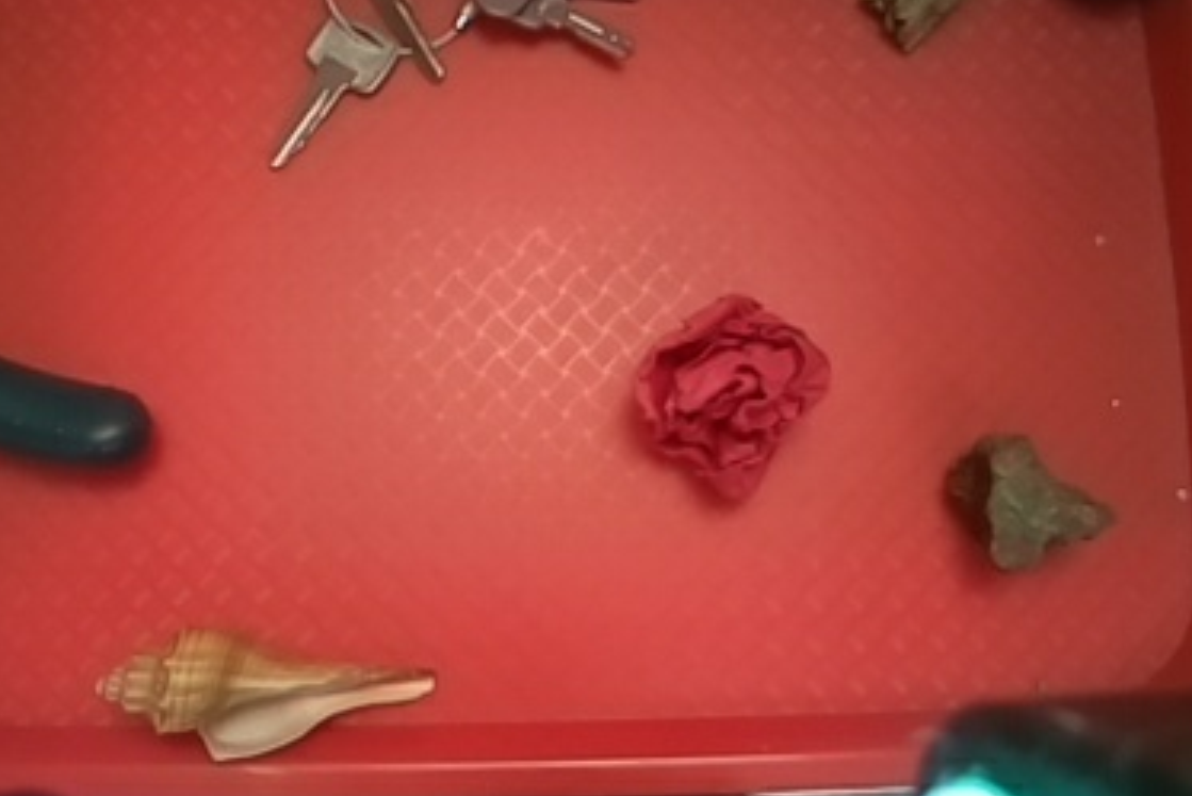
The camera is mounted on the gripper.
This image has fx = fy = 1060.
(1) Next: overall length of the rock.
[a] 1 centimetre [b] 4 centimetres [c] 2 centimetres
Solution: b
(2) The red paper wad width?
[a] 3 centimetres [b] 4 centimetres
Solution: b
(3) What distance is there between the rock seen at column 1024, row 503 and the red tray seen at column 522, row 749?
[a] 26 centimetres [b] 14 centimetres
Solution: b
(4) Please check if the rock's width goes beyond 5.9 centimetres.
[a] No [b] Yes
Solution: a
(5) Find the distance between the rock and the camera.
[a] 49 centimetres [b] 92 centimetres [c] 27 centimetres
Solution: c
